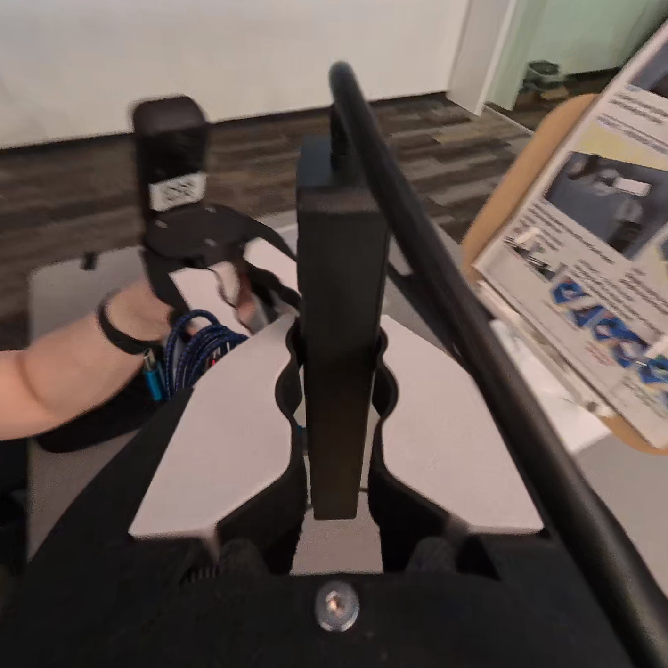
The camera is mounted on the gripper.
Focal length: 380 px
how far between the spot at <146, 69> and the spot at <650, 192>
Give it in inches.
Straight line: 110.9 in.
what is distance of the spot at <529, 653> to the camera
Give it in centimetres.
Roughly 4.4 cm from the viewpoint.
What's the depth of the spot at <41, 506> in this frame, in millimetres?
That's 435 mm.
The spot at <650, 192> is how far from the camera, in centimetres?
35.0 cm or so.
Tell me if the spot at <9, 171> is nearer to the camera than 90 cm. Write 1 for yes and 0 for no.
0
